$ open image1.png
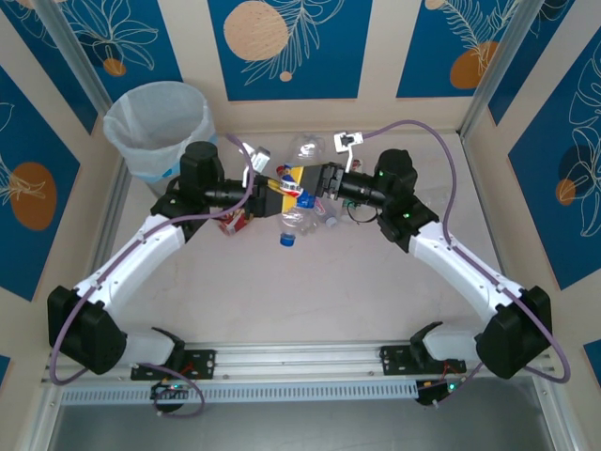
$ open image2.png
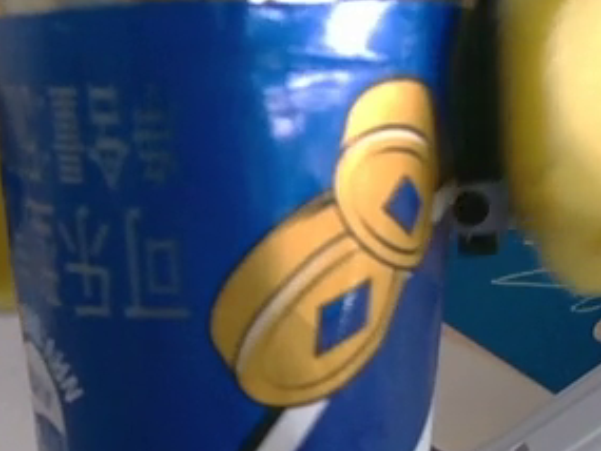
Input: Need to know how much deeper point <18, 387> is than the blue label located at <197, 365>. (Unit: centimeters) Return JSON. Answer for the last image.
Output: {"value_cm": 51.1}
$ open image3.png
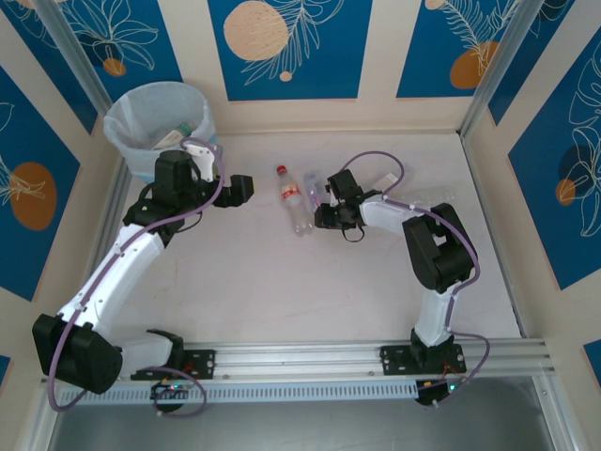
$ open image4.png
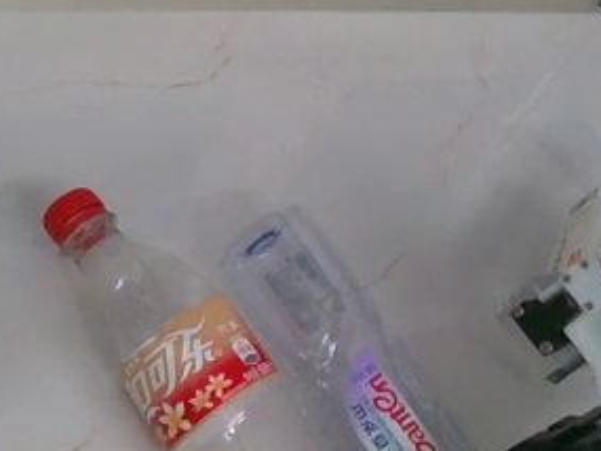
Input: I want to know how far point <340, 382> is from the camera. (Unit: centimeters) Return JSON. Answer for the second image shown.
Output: {"value_cm": 5.1}
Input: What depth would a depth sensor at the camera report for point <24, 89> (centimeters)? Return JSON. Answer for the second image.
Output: {"value_cm": 4.9}
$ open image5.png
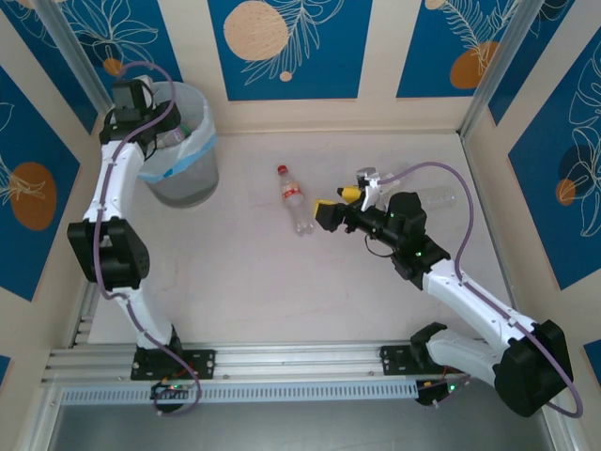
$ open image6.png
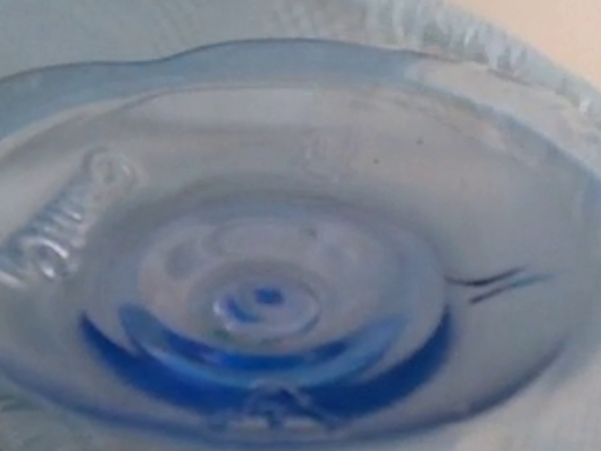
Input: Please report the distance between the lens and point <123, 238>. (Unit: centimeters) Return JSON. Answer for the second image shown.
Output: {"value_cm": 4.8}
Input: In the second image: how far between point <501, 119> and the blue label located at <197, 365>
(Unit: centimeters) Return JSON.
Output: {"value_cm": 2.5}
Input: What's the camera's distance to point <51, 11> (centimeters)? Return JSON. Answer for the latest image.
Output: {"value_cm": 16.3}
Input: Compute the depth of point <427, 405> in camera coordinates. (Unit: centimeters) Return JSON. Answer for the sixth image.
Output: {"value_cm": 16.3}
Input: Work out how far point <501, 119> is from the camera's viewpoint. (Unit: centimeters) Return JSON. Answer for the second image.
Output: {"value_cm": 5.5}
